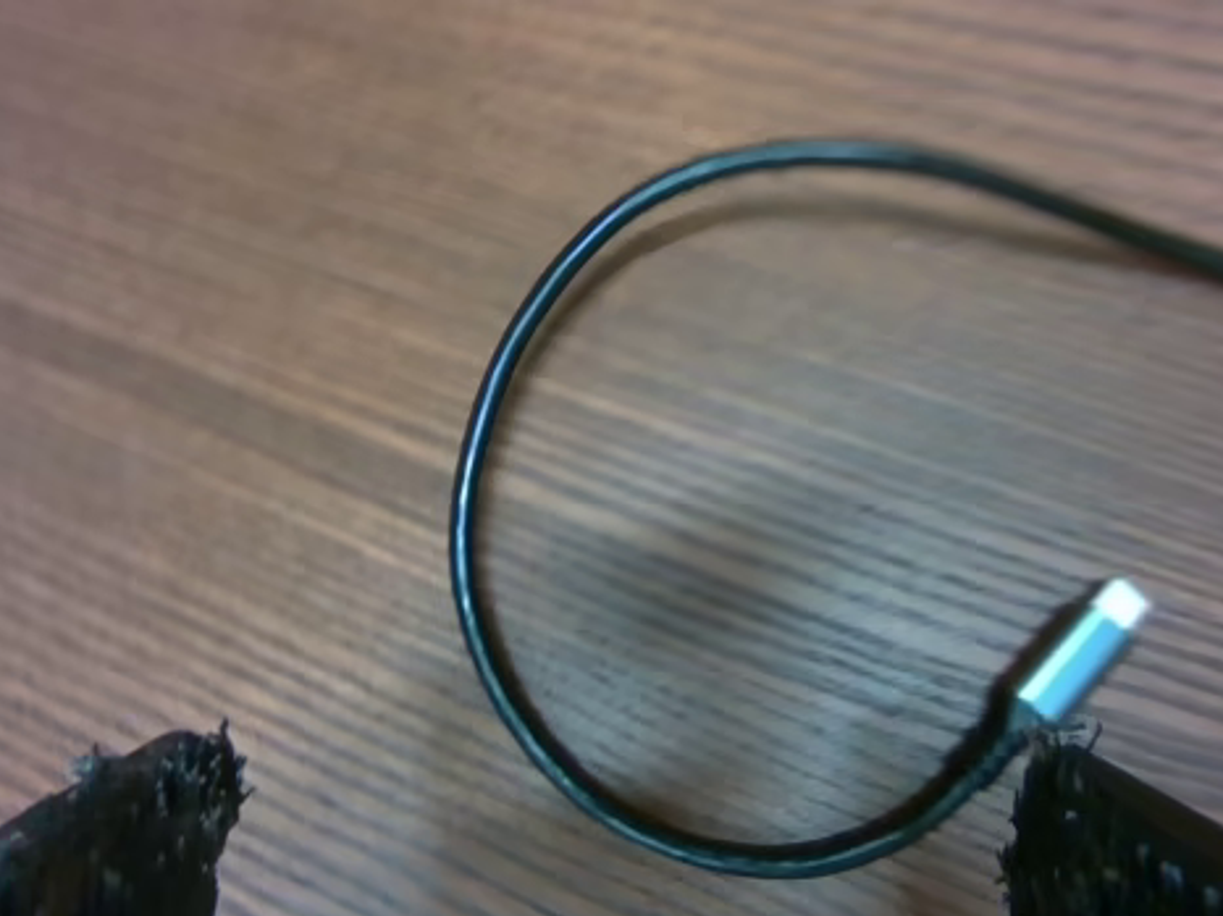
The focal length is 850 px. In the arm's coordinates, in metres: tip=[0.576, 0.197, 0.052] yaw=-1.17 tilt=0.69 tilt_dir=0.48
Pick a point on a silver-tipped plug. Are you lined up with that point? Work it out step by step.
Silver-tipped plug: pixel (1093, 639)
Spot straight below the gripper: (652, 750)
Error right in the picture ≈ 0.075 m
Error up in the picture ≈ 0.019 m
Picture right, in the arm's axes = (cos(yaw), sin(yaw)) = (cos(-1.17), sin(-1.17)) = (0.390, -0.921)
Picture up, in the arm's axes = (-sin(yaw), cos(yaw)) = (0.921, 0.390)
Move = error right · picture right + error up · picture up = 0.075 · (0.390, -0.921) + 0.019 · (0.921, 0.390) = (0.047, -0.062) m
New position = tip + move = (0.576, 0.197) + (0.047, -0.062) = (0.623, 0.135) m
Distance to move = √(0.047² + (-0.062)²) = 0.078 m
Lined up (within 0.02 m)? 0.078 ≥ 0.02, so no
